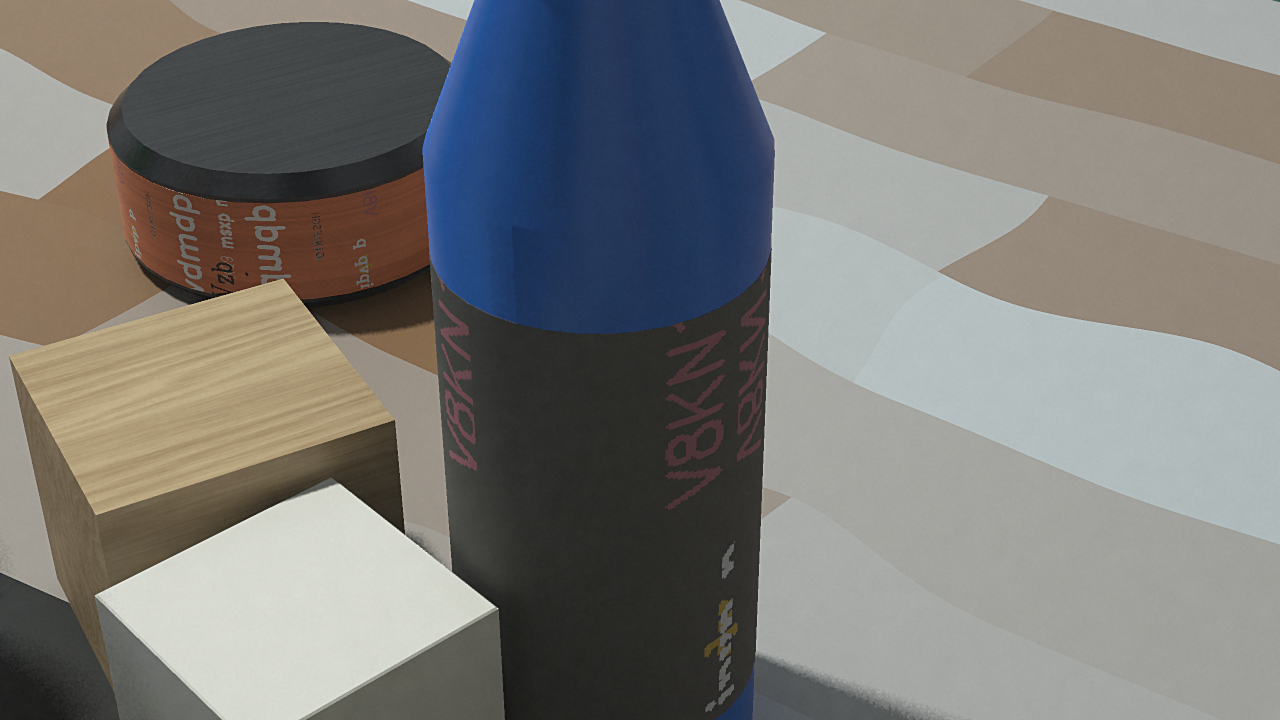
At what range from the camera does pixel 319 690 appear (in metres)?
0.292

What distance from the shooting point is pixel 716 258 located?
277 mm

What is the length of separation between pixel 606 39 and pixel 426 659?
98 millimetres

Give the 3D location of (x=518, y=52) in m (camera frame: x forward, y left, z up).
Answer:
(0.265, 0.016, 0.040)

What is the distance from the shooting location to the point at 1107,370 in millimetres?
437

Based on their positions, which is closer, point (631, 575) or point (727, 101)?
point (727, 101)

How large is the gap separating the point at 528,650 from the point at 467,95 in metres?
0.091

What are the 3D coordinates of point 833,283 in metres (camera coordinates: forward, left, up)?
(0.466, -0.045, 0.018)

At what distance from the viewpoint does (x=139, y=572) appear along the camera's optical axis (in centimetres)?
32.5

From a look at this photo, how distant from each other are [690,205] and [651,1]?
0.090 ft

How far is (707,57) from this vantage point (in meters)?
0.270

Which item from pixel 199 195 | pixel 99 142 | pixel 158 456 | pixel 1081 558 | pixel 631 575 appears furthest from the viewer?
pixel 99 142

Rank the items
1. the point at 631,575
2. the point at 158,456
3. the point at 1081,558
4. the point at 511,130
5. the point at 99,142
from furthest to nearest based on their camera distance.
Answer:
1. the point at 99,142
2. the point at 1081,558
3. the point at 158,456
4. the point at 631,575
5. the point at 511,130

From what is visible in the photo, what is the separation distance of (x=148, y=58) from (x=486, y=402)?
0.309 metres

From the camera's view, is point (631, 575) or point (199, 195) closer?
point (631, 575)

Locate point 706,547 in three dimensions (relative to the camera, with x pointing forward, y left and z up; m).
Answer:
(0.306, -0.010, -0.028)

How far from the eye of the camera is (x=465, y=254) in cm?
27.9

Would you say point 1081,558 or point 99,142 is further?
point 99,142

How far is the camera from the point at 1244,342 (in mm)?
445

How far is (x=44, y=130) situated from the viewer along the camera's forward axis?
1.734 ft

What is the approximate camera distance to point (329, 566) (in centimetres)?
31.5

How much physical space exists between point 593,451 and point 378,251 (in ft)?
0.575

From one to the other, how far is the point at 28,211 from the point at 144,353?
159mm
